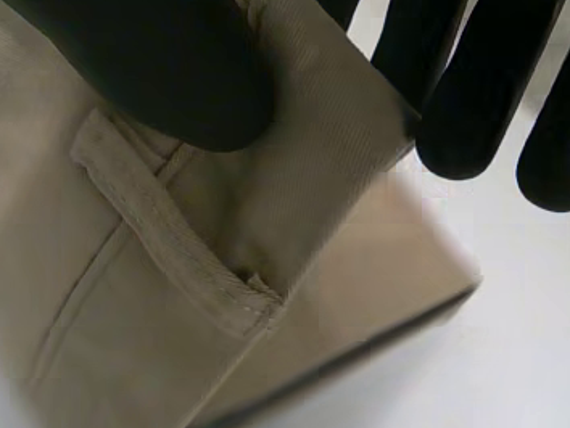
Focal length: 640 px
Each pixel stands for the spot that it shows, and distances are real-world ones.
Question: Distance, the spot at <501, 312> to the spot at <493, 235>?
Answer: 8.4 centimeters

Question: How do the spot at <401, 322> and the spot at <493, 235> compare, which is closer to the camera?
Answer: The spot at <401, 322>

Question: Tell me the distance from the viewpoint to the spot at <276, 411>.
Answer: 25.8 centimeters

Question: which one is more distant the spot at <371, 367> or the spot at <441, 321>
Answer: The spot at <441, 321>

Question: What's the camera depth reading for the spot at <501, 312>?
Answer: 38.5 centimeters

Question: Quick one: depth of the spot at <567, 308>?
Answer: 43.6 centimeters

